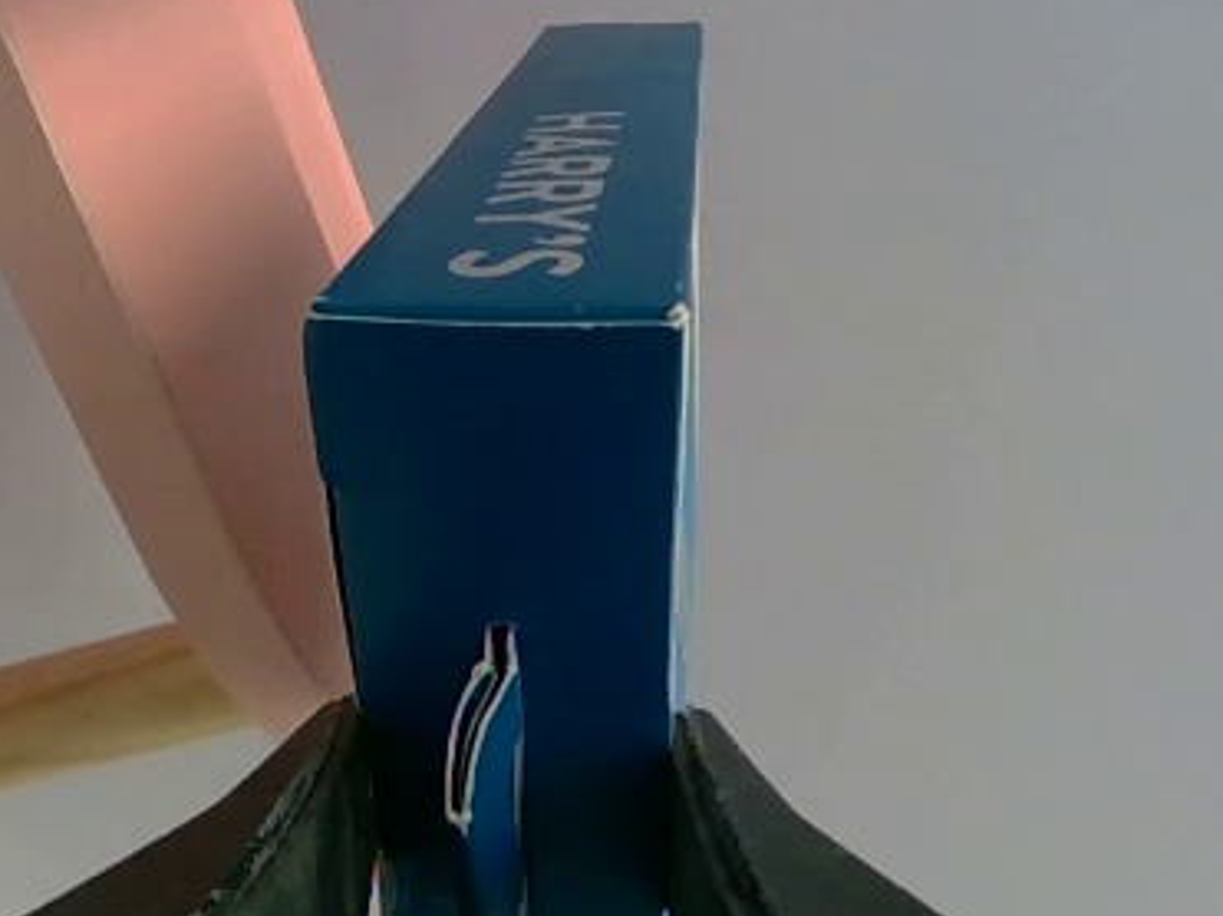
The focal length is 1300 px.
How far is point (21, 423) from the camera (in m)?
0.47
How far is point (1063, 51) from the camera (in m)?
0.40
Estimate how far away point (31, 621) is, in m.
0.51
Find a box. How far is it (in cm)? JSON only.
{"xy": [502, 347], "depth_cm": 11.2}
